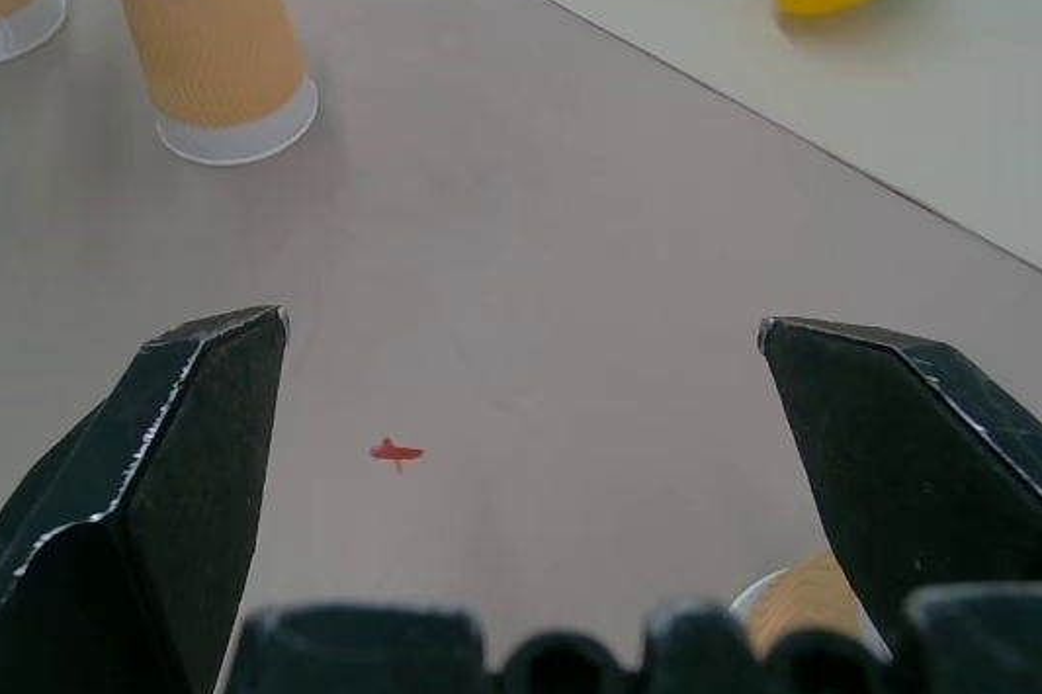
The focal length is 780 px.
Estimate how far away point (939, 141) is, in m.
0.34
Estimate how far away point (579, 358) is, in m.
0.27
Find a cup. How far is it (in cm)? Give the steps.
Location: (235, 100)
Edge pixels: (139, 55), (284, 7)
Apparent span = sqrt((284 - 139)^2 + (55 - 7)^2) = 153 px
True span ≈ 5.9 cm
Distance = focal length * true span / apparent span = 780 * 5.9 / 153 = 30.1 cm
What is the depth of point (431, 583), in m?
0.23
